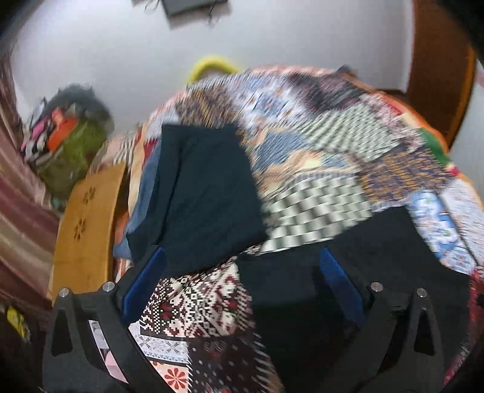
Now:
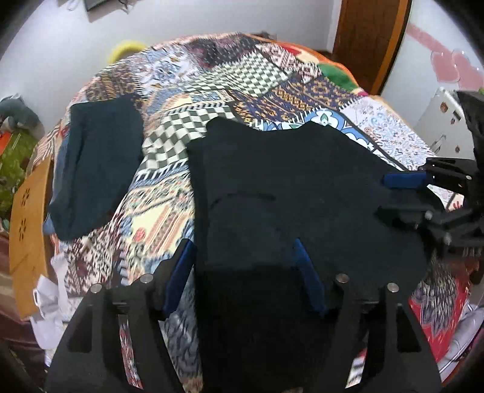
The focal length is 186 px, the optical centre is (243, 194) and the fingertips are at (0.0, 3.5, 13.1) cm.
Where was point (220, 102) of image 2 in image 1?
[347, 172]
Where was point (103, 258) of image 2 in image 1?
[204, 314]
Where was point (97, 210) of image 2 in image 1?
[197, 258]
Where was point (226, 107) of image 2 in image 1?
[354, 179]
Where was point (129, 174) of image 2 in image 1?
[245, 232]
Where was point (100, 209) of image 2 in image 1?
[201, 258]
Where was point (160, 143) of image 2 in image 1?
[294, 212]
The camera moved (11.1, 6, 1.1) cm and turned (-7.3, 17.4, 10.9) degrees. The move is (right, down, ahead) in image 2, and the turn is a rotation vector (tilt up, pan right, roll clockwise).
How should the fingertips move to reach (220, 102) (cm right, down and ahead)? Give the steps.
Same point in image 1: (347, 172)
Lens distortion: too large to triangulate
Depth ≈ 28.8 cm
Right of the camera ≈ -4.0 cm
Down from the camera ≈ -15.6 cm
From the fingertips = (right, down, depth) - fingertips = (-4.0, -15.6, 28.8) - (0.0, 3.5, 13.1) = (-4.0, -19.1, 15.7) cm
Would the fingertips close on that exact spot? no
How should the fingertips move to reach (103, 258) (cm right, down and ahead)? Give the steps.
Same point in image 1: (204, 314)
Lens distortion: too large to triangulate
Depth ≈ 20.0 cm
Right of the camera ≈ -20.2 cm
Down from the camera ≈ 9.3 cm
From the fingertips = (right, down, depth) - fingertips = (-20.2, 9.3, 20.0) - (0.0, 3.5, 13.1) = (-20.2, 5.8, 6.9) cm
Would the fingertips close on that exact spot? no
